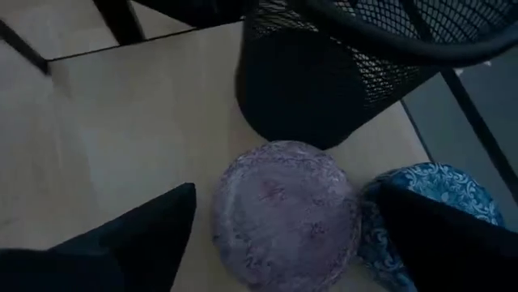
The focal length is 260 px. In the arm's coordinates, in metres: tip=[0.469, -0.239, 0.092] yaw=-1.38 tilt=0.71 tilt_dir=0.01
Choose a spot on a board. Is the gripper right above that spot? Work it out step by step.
Board: at (122, 122)
Where the gripper would land: (286, 192)
Error right in the picture ~ -0.081 m
Error up in the picture ~ 0.040 m
Picture right, in the arm's axes = (cos(yaw), sin(yaw)) = (cos(-1.38), sin(-1.38)) = (0.190, -0.982)
Picture up, in the arm's axes = (-sin(yaw), cos(yaw)) = (0.982, 0.190)
Move = error right * picture right + error up * picture up = -0.081 * (0.190, -0.982) + 0.040 * (0.982, 0.190) = (0.024, 0.087) m
New position = tip + move = (0.469, -0.239) + (0.024, 0.087) = (0.493, -0.152) m
Length of the move = sqrt(0.024**2 + 0.087**2) = 0.090 m
Lined up (within 0.02 m)? 0.090 >= 0.02, so no
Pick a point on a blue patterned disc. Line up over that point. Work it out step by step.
Blue patterned disc: at (453, 188)
Where the gripper would land: (286, 192)
Error right in the picture ~ 0.073 m
Error up in the picture ~ 0.002 m
Picture right, in the arm's axes = (cos(yaw), sin(yaw)) = (cos(-1.38), sin(-1.38)) = (0.190, -0.982)
Picture up, in the arm's axes = (-sin(yaw), cos(yaw)) = (0.982, 0.190)
Move = error right * picture right + error up * picture up = 0.073 * (0.190, -0.982) + 0.002 * (0.982, 0.190) = (0.016, -0.071) m
New position = tip + move = (0.469, -0.239) + (0.016, -0.071) = (0.485, -0.310) m
Length of the move = sqrt(0.016**2 + (-0.071)**2) = 0.073 m
Lined up to begin with (within 0.02 m)? 0.073 >= 0.02, so no
